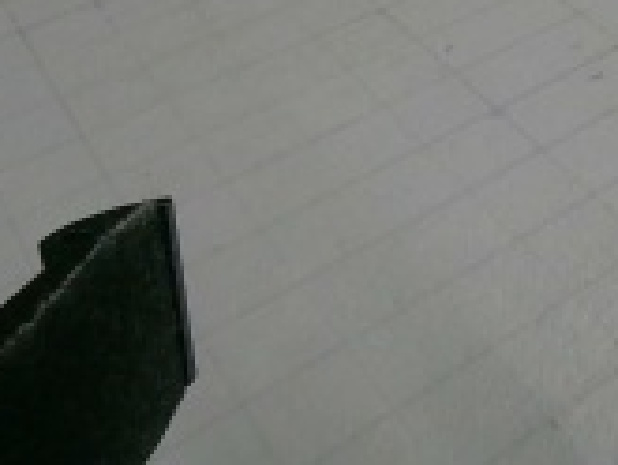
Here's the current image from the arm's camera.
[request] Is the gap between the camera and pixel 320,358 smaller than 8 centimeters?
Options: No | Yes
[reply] No
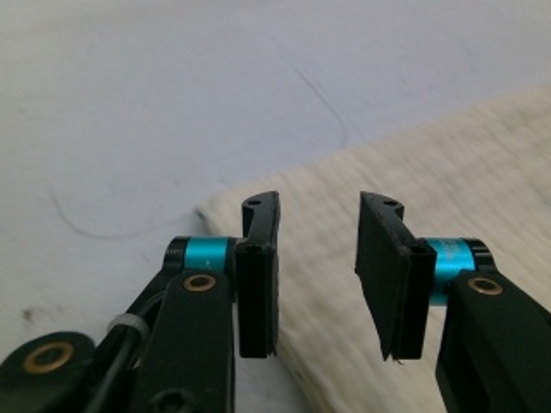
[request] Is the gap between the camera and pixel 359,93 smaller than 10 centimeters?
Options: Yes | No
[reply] No
